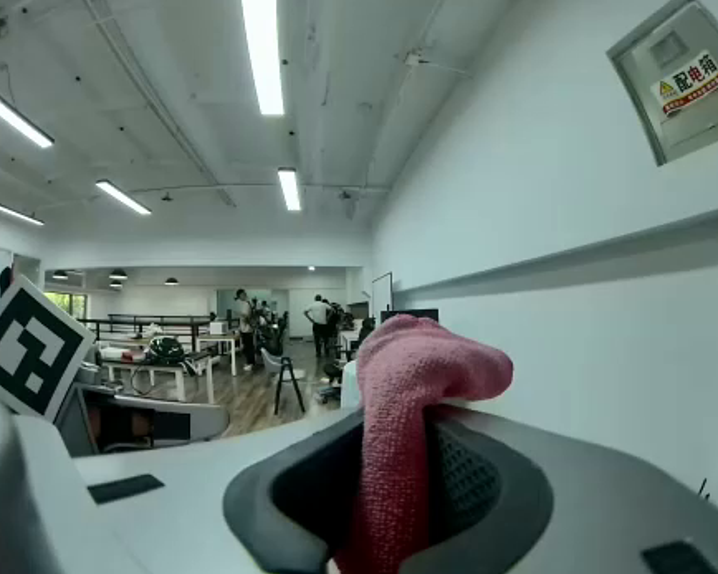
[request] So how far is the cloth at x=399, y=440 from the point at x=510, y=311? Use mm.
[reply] 1662 mm
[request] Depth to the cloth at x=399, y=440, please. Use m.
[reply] 0.086 m
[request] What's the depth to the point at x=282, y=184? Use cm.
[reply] 299.5 cm
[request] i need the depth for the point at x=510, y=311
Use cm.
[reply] 143.6 cm
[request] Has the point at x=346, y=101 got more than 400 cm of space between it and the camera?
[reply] no
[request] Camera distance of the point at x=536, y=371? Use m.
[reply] 1.186 m
